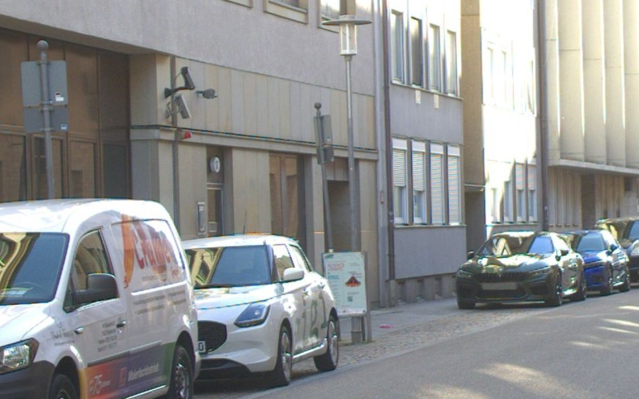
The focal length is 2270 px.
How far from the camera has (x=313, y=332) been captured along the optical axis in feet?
72.9

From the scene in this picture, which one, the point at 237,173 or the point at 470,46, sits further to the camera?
the point at 470,46

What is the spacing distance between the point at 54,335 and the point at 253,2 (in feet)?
62.6

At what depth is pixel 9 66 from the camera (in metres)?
25.7

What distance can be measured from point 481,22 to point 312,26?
484 inches

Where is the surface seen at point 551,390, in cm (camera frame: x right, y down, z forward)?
(202, 165, 1976)

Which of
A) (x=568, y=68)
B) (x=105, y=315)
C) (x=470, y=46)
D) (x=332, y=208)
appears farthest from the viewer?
(x=568, y=68)

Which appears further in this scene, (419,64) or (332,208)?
(419,64)

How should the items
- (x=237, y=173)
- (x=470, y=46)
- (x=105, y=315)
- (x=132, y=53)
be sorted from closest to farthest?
(x=105, y=315) → (x=132, y=53) → (x=237, y=173) → (x=470, y=46)

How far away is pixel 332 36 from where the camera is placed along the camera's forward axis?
124 feet

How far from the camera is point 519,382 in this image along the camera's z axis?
67.6ft

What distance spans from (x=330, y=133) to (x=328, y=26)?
179 cm

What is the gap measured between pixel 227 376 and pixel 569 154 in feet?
123

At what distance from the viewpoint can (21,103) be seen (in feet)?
85.6

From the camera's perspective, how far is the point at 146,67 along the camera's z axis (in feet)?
99.8

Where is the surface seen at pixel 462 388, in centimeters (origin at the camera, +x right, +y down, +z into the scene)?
(128, 168, 2027)

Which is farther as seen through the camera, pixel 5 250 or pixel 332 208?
pixel 332 208

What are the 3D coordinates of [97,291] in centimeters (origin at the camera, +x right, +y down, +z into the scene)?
(-157, 64, 1605)

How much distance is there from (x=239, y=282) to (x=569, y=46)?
1453 inches

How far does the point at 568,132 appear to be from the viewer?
58.1 metres

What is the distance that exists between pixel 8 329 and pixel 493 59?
3680 centimetres

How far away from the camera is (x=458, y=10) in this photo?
46.6m

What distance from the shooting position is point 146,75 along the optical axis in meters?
30.4
